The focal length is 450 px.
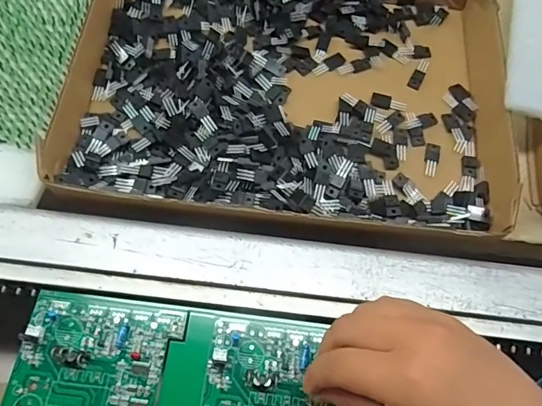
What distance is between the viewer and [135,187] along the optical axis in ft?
0.992

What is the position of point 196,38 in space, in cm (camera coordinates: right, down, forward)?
(-6.1, -13.2, 36.2)

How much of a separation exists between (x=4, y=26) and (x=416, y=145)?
33.4 cm

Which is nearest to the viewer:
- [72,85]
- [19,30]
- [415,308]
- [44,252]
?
[415,308]

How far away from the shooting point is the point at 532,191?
342 millimetres

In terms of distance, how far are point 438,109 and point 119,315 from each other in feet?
0.912

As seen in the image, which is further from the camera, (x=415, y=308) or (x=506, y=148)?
(x=506, y=148)

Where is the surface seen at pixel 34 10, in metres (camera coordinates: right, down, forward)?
(-0.191, -0.155, 0.359)

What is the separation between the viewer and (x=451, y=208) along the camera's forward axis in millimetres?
313

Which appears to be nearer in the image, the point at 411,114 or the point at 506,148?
the point at 506,148

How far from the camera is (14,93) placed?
32.8 cm

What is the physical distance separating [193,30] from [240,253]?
195 millimetres

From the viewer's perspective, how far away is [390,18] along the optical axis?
388 mm

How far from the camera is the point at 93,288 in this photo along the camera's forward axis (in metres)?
0.276

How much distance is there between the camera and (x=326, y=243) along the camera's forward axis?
295 millimetres

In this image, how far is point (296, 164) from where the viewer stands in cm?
32.1

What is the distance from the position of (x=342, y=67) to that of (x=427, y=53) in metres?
0.074

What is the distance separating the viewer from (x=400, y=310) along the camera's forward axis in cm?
22.9

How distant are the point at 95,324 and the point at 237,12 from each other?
0.269 metres

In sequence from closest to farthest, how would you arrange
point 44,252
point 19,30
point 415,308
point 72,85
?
point 415,308 < point 44,252 < point 72,85 < point 19,30

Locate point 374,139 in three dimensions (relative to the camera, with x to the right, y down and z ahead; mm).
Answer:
(76, -47, 339)

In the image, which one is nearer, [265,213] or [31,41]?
[265,213]

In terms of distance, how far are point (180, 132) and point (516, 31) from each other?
0.264 m
